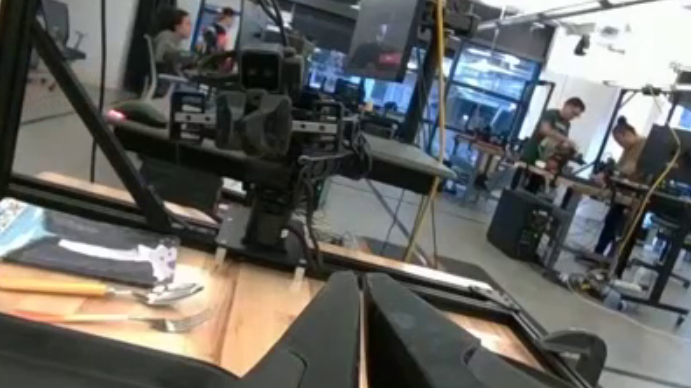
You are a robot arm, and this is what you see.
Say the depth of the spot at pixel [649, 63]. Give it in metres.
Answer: 5.287 m from the camera.
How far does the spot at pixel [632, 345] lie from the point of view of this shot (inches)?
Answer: Roughly 144.5 in from the viewpoint.
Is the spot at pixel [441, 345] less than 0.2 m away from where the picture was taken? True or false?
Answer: True.
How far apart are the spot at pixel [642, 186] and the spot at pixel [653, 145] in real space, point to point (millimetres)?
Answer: Roughly 327 mm.
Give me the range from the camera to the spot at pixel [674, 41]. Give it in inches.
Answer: Close to 206.0 in.
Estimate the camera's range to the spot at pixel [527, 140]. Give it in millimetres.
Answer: 5256 mm, roughly.
